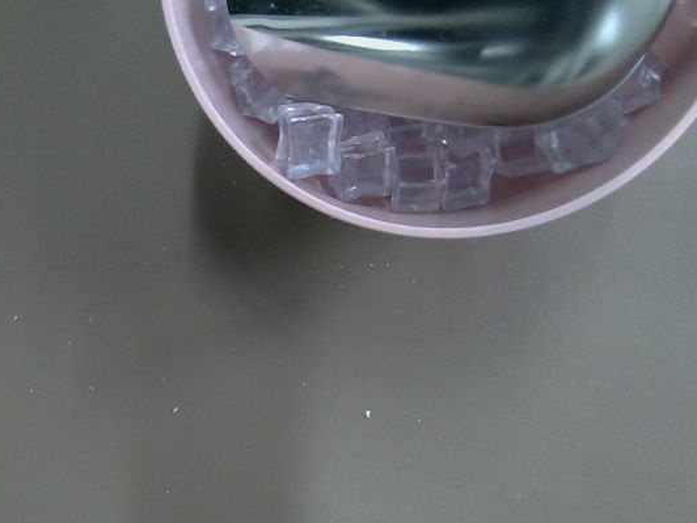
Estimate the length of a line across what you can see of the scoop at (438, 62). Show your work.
Actual size ≈ 13.3 cm
Edge pixels: (253, 62), (636, 62)
Apparent size = 636 - 253 = 383 px
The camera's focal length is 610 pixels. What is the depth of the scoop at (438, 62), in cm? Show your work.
Depth = focal length * actual size / apparent size = 610 * 13.3 / 383 = 21.2 cm
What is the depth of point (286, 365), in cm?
30.9
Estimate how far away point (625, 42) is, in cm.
19.6
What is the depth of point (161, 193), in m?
0.311
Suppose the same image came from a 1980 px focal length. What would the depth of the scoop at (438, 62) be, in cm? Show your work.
Depth = focal length * actual size / apparent size = 1980 * 13.3 / 383 = 68.8 cm
